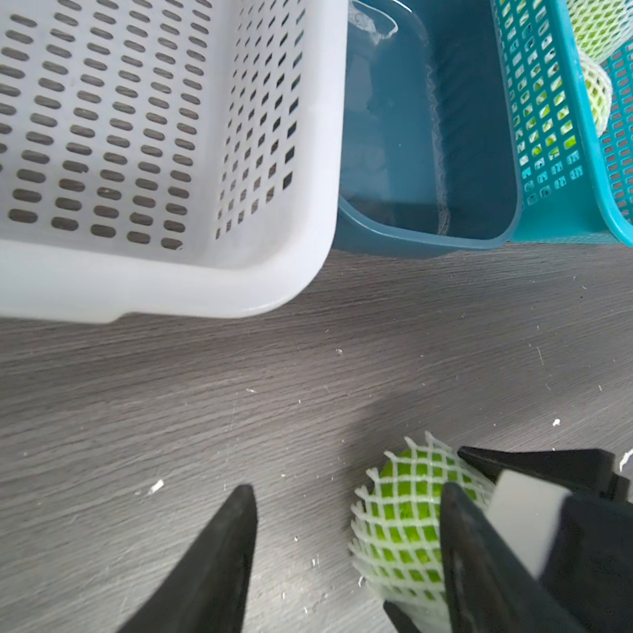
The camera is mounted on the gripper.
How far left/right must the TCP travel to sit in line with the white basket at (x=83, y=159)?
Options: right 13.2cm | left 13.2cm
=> left 13.2cm
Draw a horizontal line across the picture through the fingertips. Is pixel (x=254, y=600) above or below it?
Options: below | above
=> below
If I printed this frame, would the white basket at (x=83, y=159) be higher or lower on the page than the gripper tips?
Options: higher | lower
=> higher
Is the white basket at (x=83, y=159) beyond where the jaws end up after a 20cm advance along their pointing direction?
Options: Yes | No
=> No
